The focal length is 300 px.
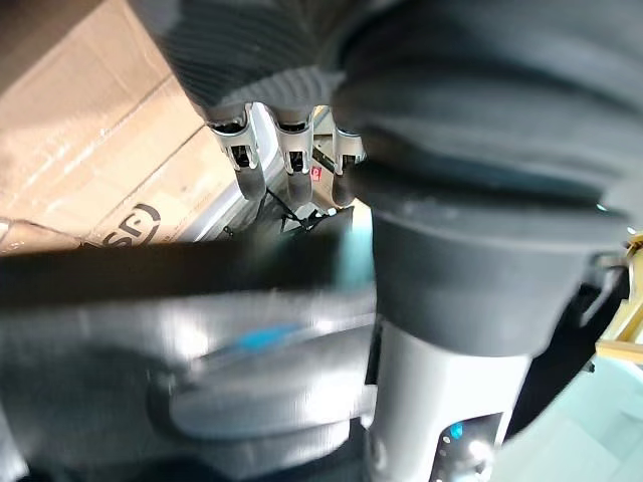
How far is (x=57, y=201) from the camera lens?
0.891ft

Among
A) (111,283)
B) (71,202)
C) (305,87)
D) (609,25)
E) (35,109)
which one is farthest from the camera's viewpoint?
(71,202)

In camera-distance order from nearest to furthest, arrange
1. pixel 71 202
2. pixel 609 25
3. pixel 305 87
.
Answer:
pixel 609 25
pixel 305 87
pixel 71 202

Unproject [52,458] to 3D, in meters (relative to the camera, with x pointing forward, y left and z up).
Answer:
(0.089, 0.084, -0.064)

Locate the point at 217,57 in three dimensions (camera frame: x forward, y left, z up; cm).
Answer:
(7.4, 2.7, 4.8)

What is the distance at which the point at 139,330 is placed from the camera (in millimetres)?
72

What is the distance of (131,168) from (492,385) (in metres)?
0.36

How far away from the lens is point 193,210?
45.9 centimetres

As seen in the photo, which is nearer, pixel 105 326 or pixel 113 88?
pixel 105 326

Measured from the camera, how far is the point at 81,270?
0.06 m

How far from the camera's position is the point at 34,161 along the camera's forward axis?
0.23m

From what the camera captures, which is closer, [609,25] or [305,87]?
[609,25]

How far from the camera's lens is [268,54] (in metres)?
0.07

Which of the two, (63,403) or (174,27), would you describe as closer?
(174,27)

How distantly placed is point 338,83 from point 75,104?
0.871 ft

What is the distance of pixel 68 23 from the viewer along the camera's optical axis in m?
0.19

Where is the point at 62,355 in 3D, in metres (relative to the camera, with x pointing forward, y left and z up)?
(0.074, 0.066, -0.026)

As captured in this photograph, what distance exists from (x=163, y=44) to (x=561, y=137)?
0.09 meters

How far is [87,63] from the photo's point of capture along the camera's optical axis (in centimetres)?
21.6

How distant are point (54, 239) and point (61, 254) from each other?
1.048 feet

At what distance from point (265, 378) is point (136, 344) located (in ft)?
0.11

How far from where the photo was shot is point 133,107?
0.27 m
